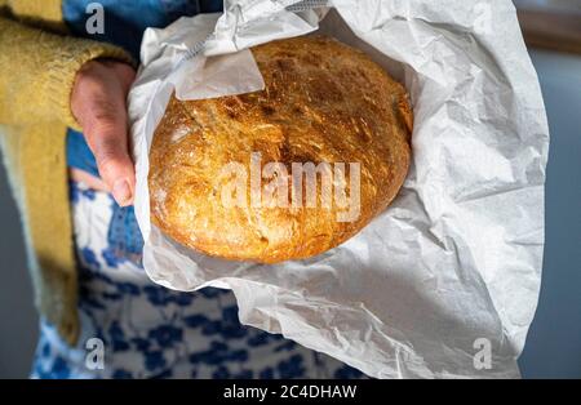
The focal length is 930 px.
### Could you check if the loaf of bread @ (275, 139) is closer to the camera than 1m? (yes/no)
Yes

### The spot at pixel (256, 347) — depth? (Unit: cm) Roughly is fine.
Approximately 105cm

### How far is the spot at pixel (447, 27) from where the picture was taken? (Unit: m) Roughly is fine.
Approximately 0.79m

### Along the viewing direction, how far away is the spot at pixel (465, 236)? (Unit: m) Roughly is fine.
Approximately 0.80m

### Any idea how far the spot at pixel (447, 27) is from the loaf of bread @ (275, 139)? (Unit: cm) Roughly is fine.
Approximately 18cm

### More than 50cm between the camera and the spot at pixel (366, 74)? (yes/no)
Yes

